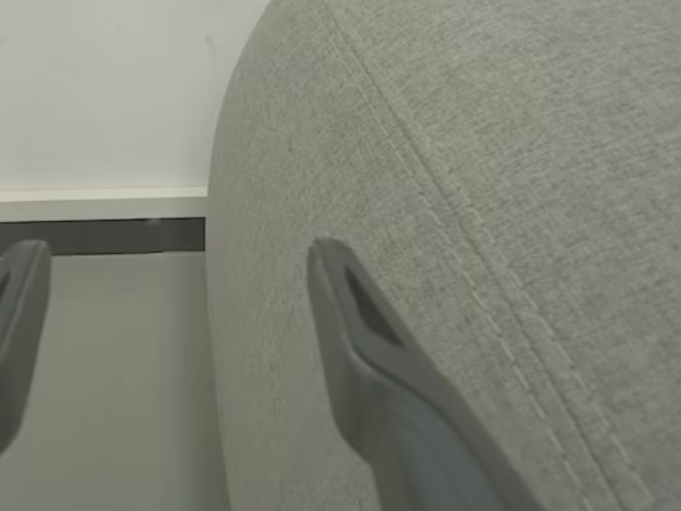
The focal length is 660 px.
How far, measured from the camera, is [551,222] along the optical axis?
0.147m

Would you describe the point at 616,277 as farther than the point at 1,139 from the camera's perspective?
No

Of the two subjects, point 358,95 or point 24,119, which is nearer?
point 358,95

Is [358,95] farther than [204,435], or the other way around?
[204,435]

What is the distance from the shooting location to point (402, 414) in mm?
77

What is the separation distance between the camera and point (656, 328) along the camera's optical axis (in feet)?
0.410

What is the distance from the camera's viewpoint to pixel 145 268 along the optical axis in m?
0.556

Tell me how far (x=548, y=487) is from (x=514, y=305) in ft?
0.119

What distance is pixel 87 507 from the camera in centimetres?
40.0

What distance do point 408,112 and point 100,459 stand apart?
351mm

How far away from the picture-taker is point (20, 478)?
1.310 ft

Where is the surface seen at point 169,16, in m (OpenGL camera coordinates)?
(-0.123, 0.173, -0.448)

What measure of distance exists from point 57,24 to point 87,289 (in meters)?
0.221

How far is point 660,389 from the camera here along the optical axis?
4.66 inches

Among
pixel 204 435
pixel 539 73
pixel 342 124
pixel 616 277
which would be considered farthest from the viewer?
pixel 204 435

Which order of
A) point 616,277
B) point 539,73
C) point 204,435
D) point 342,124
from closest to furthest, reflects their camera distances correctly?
point 616,277 < point 539,73 < point 342,124 < point 204,435

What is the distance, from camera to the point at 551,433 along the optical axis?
0.398 ft

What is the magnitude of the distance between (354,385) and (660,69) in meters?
0.132

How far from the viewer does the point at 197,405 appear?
469 mm

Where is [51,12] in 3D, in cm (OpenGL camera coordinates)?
(-20.4, 17.4, -42.3)

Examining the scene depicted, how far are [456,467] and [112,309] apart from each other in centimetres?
49.2

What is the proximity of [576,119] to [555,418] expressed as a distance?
0.249 ft

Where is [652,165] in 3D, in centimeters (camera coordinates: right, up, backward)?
(6.4, 1.9, -14.9)
